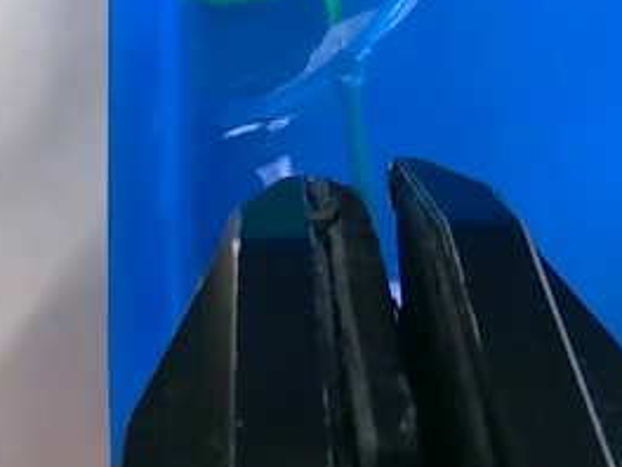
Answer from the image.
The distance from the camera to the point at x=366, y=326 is 70 mm.
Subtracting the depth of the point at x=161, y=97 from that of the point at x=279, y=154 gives 59 mm.
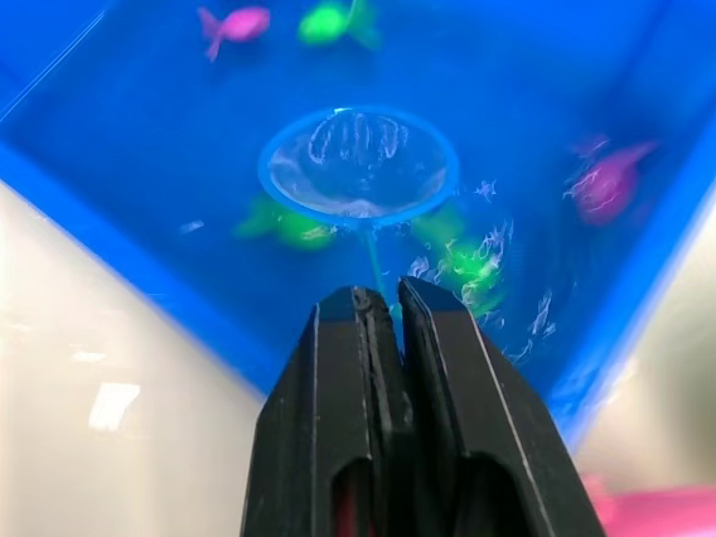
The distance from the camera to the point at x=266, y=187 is 180 mm.
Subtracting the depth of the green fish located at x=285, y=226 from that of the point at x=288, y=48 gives 31 mm.
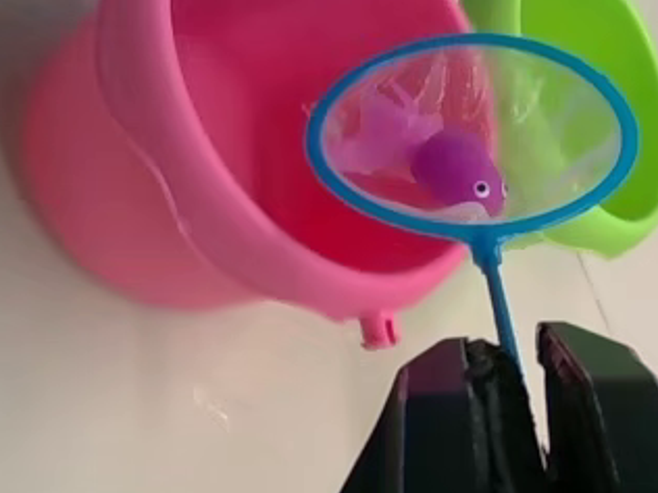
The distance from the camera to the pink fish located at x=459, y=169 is 181 mm.
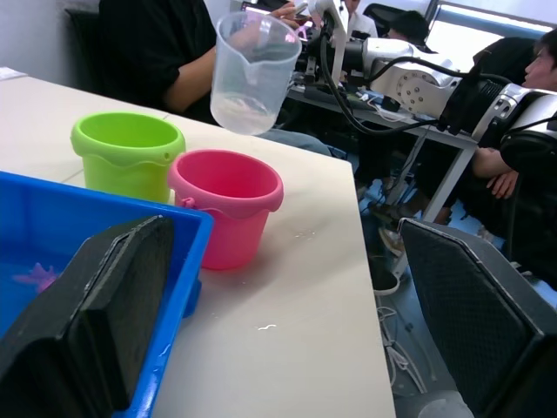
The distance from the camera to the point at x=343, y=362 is 280 mm.
